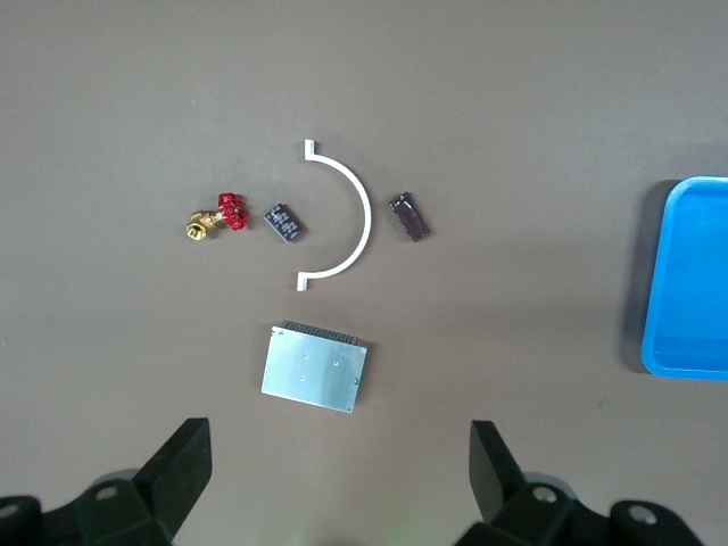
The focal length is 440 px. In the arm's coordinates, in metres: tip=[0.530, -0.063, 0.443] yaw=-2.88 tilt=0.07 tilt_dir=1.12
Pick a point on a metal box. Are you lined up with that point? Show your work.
Metal box: pixel (314, 364)
Going straight down, the gripper lands at: (375, 276)
Error right in the picture ≈ -0.084 m
Error up in the picture ≈ -0.114 m
Picture right, in the arm's axes = (cos(yaw), sin(yaw)) = (cos(-2.88), sin(-2.88)) = (-0.966, -0.259)
Picture up, in the arm's axes = (-sin(yaw), cos(yaw)) = (0.259, -0.966)
Move = error right × picture right + error up × picture up = -0.084 × (-0.966, -0.259) + (-0.114) × (0.259, -0.966) = (0.052, 0.132) m
Goal = tip + move = (0.530, -0.063) + (0.052, 0.132) = (0.582, 0.069) m
Length of the move = √(0.052² + 0.132²) = 0.142 m
Lined up (within 0.02 m)? 0.142 ≥ 0.02, so no
